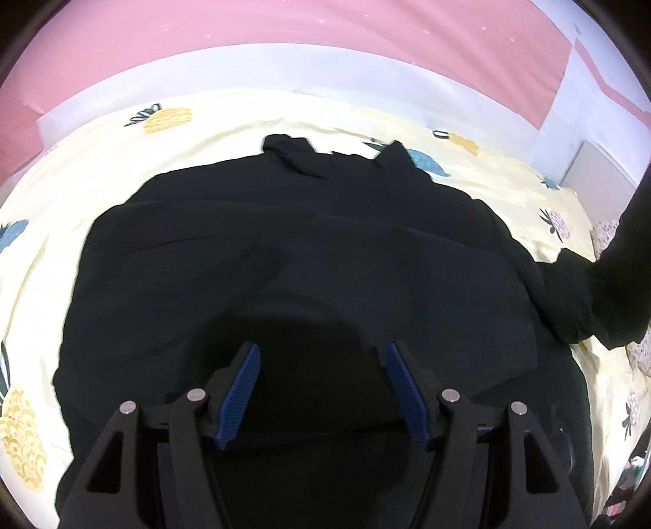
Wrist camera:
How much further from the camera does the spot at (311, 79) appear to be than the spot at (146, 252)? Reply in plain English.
From the viewpoint, the spot at (311, 79) is farther than the spot at (146, 252) by approximately 0.288 m.
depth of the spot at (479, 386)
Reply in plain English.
Looking through the camera, the spot at (479, 386) is about 0.147 m away.
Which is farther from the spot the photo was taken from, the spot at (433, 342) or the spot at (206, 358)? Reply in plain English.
Of the spot at (433, 342) and the spot at (206, 358), the more distant from the viewpoint is the spot at (433, 342).
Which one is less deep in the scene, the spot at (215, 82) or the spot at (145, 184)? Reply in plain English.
Comparing how far the spot at (215, 82) and the spot at (145, 184) are from the camera, the nearer is the spot at (145, 184).
